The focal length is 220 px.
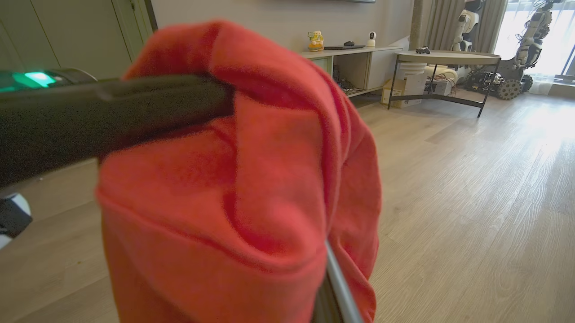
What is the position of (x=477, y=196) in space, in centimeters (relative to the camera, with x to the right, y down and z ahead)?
(82.7, 15.3, 94.7)

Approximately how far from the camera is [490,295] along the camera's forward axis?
0.581 metres

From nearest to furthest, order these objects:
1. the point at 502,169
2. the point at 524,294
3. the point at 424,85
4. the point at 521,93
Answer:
the point at 524,294
the point at 502,169
the point at 424,85
the point at 521,93

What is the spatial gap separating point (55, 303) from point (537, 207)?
1.712 m

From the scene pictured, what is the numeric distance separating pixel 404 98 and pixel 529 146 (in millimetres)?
963

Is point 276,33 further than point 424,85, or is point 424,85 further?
point 424,85

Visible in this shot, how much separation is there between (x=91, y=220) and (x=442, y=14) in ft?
13.085

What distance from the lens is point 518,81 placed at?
2249 mm

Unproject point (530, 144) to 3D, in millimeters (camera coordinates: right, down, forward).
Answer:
(1545, -103, 1352)

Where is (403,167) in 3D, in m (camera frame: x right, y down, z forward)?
(0.622, 0.036, 1.182)

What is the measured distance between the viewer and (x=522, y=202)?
2.946 ft

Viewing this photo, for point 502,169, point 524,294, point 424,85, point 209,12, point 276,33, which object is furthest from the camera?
point 424,85

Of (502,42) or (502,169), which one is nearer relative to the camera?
(502,169)

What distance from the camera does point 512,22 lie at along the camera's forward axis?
247.2 cm

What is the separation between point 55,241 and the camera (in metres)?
0.809

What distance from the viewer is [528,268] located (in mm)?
637

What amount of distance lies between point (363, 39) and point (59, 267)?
9.182 feet

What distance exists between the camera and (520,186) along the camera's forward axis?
989mm

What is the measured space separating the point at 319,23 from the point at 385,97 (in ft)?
3.088

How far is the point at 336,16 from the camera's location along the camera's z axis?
2041mm

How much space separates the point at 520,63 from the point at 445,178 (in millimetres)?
2304

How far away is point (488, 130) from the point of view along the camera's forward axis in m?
1.576

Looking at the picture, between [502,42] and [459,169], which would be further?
[502,42]
